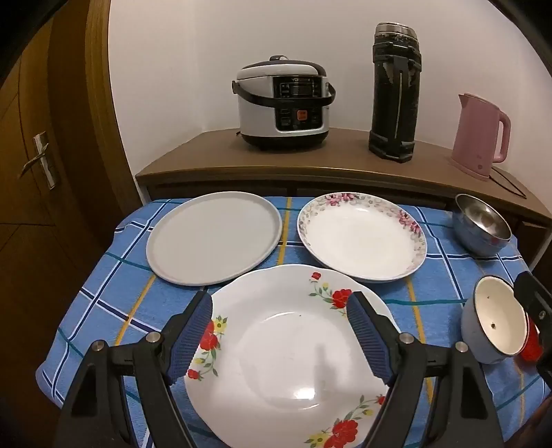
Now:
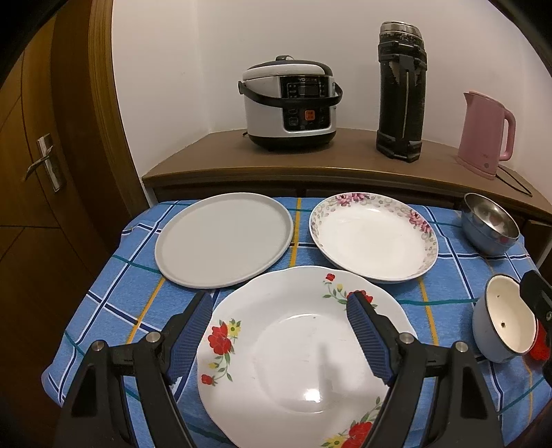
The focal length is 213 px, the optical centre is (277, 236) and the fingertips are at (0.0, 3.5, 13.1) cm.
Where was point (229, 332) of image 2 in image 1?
[216, 329]
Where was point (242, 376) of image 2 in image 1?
[228, 372]
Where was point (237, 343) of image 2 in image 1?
[223, 339]
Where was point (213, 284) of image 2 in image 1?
[202, 281]
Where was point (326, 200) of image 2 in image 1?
[315, 199]
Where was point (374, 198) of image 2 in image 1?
[363, 198]
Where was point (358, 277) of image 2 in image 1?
[344, 277]
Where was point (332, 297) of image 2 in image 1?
[318, 296]
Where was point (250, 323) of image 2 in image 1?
[236, 320]
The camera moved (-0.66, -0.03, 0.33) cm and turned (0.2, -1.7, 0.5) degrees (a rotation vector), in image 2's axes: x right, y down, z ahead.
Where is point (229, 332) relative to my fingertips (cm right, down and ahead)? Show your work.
Match in image 1: (216, 329)
Lens distortion: too large to triangulate
Estimated depth ≈ 16.3 cm
Right of the camera ≈ -4.1 cm
Down from the camera ≈ 8.1 cm
Offset = (right, down, depth) − fingertips = (-4.1, 8.1, 16.3) − (0.0, 3.5, 13.1) = (-4.1, 4.6, 3.2) cm
If I closed now, would that point be between the fingertips? no
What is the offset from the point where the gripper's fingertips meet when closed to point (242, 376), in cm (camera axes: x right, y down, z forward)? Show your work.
Match in image 1: (228, 372)
Lens distortion: too large to triangulate
Estimated depth ≈ 14.1 cm
Right of the camera ≈ -2.8 cm
Down from the camera ≈ 11.2 cm
Offset = (right, down, depth) − fingertips = (-2.8, 11.2, 14.1) − (0.0, 3.5, 13.1) = (-2.8, 7.7, 1.0) cm
If I closed now, would that point be between the fingertips? no
